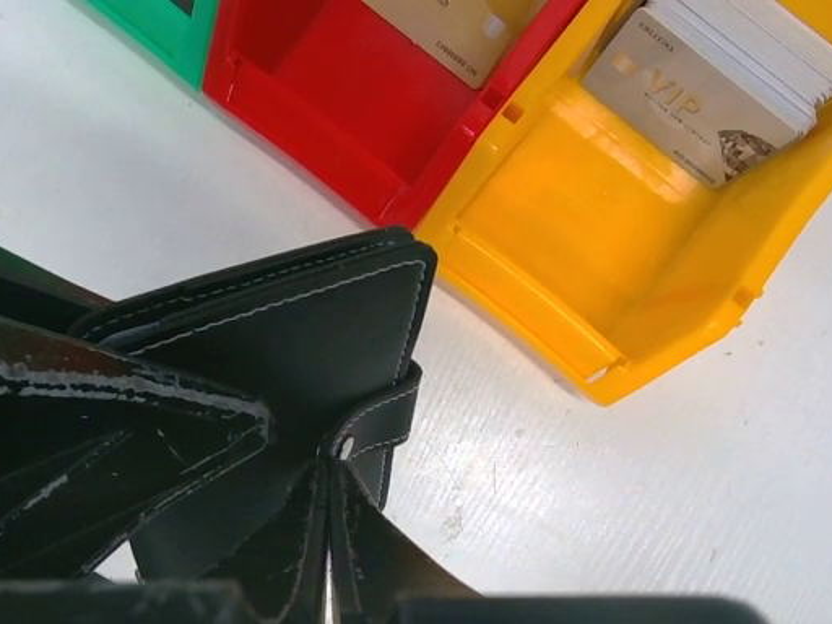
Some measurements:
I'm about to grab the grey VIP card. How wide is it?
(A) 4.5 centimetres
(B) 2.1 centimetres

(A)

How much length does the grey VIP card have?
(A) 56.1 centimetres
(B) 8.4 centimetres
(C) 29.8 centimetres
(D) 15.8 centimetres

(B)

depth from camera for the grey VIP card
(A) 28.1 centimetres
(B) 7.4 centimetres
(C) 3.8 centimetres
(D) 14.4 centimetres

(A)

